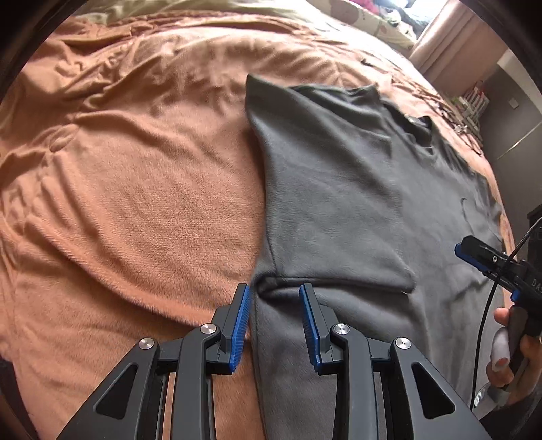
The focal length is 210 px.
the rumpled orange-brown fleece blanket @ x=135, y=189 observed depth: 5.7 inches
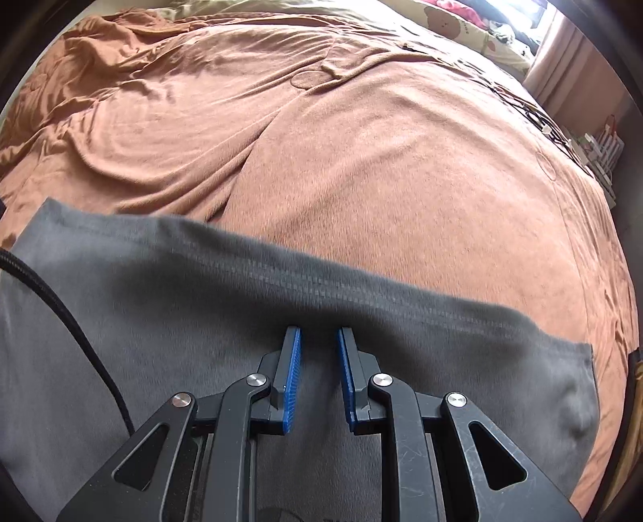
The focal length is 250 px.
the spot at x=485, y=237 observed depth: 6.4 inches
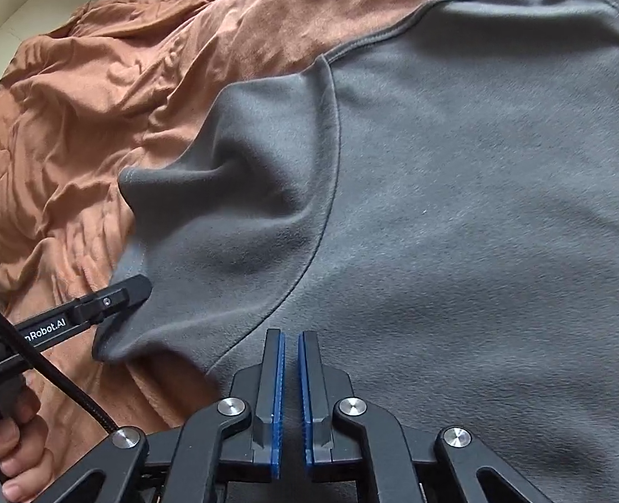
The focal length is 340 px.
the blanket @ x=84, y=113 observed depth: 14.4 inches
